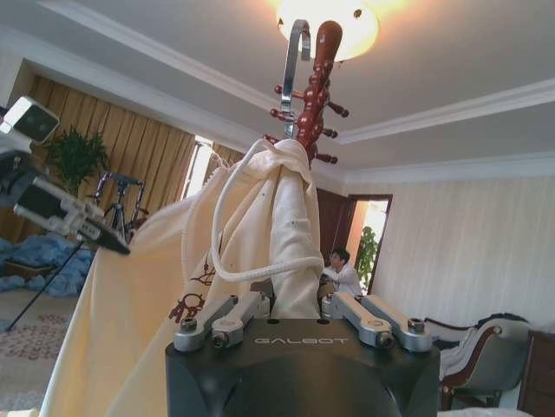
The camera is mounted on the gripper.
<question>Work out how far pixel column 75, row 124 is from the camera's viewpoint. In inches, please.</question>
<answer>about 180.7 in</answer>
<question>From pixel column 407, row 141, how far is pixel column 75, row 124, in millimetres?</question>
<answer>about 4306 mm</answer>
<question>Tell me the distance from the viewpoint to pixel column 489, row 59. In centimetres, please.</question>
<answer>about 236.5 cm</answer>
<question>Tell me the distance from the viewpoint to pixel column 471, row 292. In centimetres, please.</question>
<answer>about 354.4 cm</answer>
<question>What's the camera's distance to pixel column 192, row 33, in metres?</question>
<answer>about 3.028 m</answer>
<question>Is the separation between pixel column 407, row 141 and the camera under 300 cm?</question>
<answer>no</answer>
